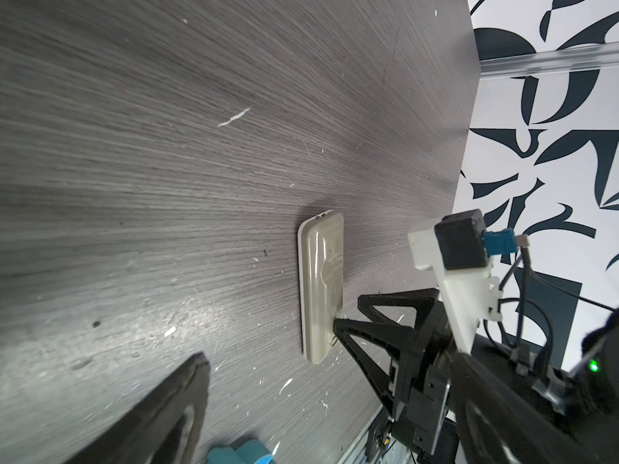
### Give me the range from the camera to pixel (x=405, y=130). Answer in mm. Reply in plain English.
In camera coordinates, pixel (x=405, y=130) has a depth of 334 millimeters.

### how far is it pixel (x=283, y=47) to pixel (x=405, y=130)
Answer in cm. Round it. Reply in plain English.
The direct distance between pixel (x=283, y=47) and pixel (x=405, y=130) works out to 22 centimeters.

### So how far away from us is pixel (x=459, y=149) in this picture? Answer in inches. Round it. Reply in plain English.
Pixel (x=459, y=149) has a depth from the camera of 23 inches.

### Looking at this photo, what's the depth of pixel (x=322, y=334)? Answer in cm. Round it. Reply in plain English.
The z-distance from the camera to pixel (x=322, y=334) is 24 centimeters.

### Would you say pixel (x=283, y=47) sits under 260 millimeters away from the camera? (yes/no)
yes

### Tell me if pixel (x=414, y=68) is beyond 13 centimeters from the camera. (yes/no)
yes

